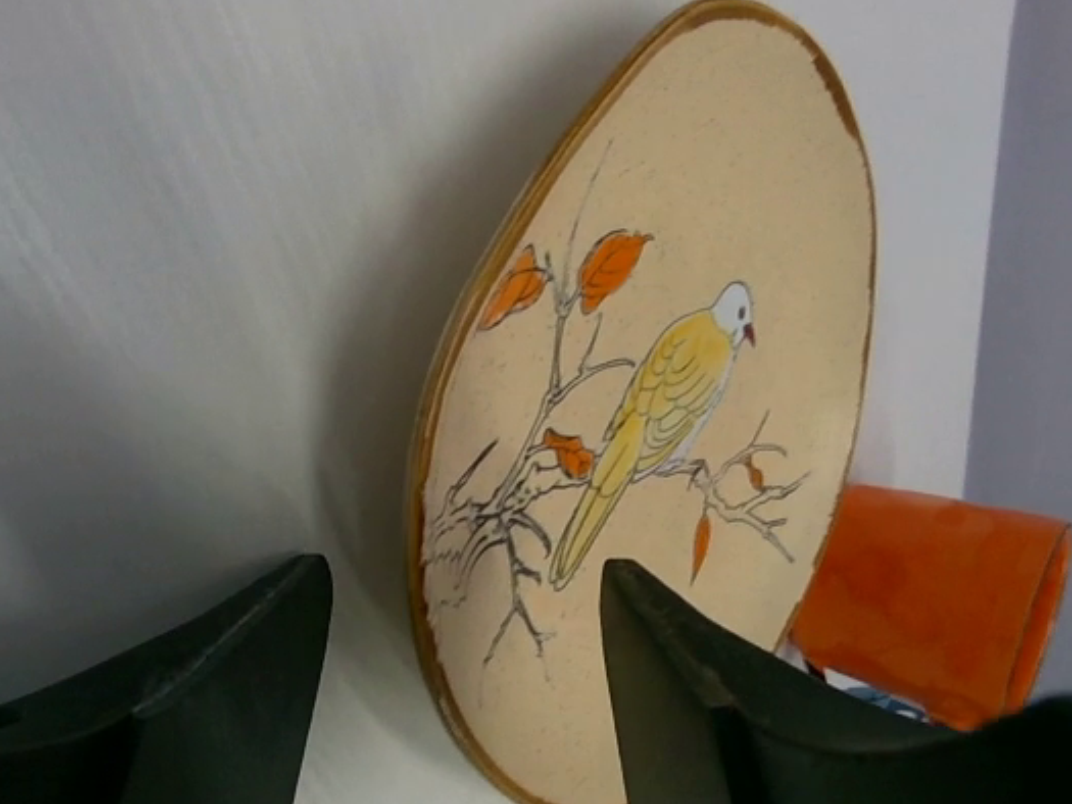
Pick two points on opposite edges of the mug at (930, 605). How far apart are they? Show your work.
Real size: about 8.1 cm
Edge pixels: (898, 697), (967, 502)
Apparent size = sqrt((967 - 898)^2 + (697 - 502)^2) = 207 px
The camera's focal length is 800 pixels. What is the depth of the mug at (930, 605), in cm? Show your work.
Distance from the camera = focal length * real size / apparent size = 800 * 8.1 / 207 = 31.3 cm
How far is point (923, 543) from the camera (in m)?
0.304
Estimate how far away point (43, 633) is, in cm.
11.7
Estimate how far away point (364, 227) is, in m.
0.143
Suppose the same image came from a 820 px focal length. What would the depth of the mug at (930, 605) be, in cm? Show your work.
Distance from the camera = focal length * real size / apparent size = 820 * 8.1 / 207 = 32.1 cm
